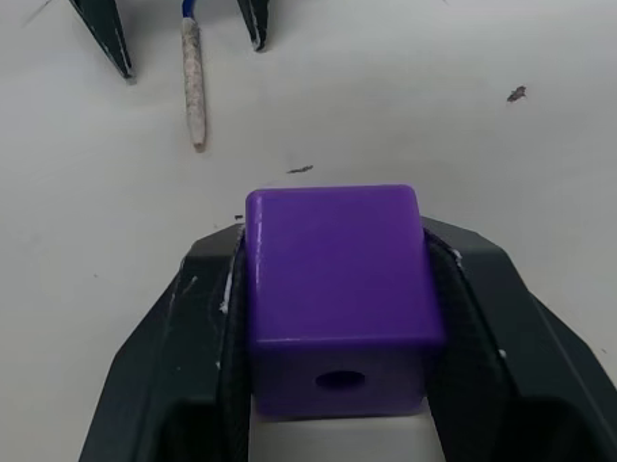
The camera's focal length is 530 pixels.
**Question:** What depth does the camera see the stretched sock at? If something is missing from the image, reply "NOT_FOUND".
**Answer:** NOT_FOUND

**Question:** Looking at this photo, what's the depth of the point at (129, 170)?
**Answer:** Roughly 13 centimetres.

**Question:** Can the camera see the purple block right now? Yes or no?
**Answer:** Yes.

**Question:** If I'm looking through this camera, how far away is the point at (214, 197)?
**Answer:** That's 12 centimetres.

